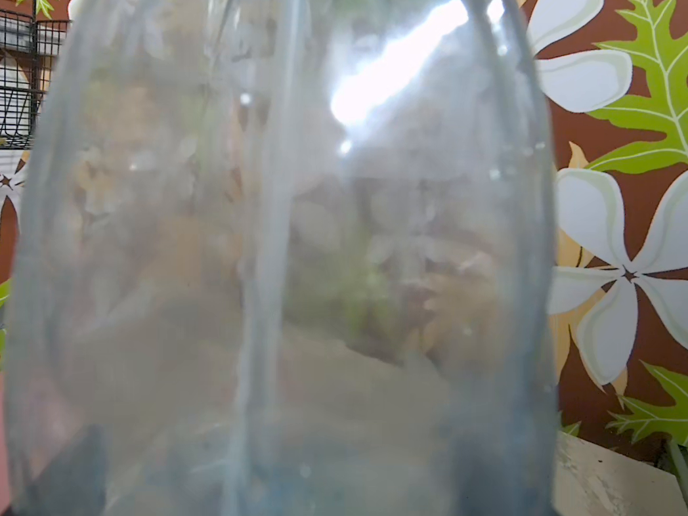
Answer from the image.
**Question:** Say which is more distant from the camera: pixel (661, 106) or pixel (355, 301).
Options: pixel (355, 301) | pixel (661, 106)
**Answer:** pixel (661, 106)

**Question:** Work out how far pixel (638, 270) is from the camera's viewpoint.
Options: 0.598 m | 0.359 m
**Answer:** 0.598 m

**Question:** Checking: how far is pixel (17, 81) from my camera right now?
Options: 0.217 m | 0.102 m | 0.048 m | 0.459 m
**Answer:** 0.459 m

